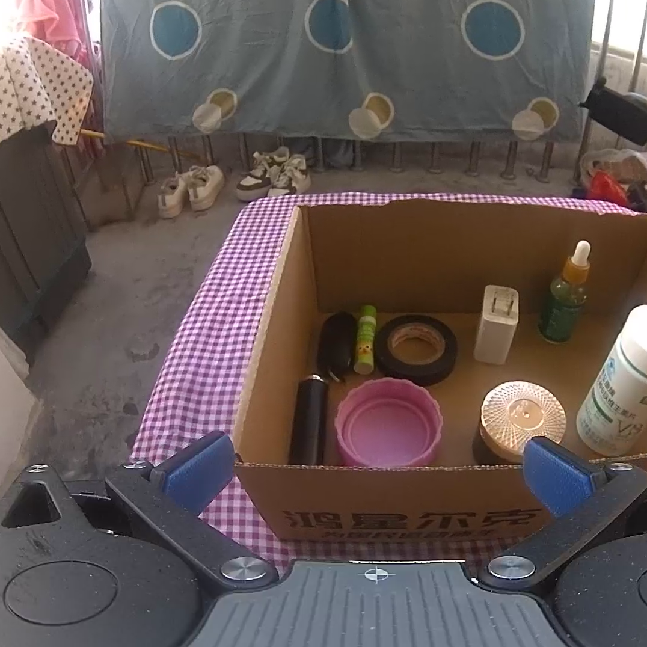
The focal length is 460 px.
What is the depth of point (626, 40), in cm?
114.5
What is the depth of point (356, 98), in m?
1.329
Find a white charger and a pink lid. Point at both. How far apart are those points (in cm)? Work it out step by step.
White charger: at (495, 325), depth ≈ 32.5 cm
Pink lid: at (388, 421), depth ≈ 31.0 cm
Offset in the image plane ≈ 10.3 cm
Depth offset = 32.5 − 31.0 = 1.5 cm
Straight-line distance = √(offset in the image plane² + depth offset²) = √(10.3² + 1.5²) = 10.4 cm
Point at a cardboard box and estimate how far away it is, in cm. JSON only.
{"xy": [401, 522], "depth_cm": 22.2}
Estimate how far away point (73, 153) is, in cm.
133.8
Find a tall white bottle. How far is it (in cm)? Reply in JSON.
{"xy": [632, 380], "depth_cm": 24.2}
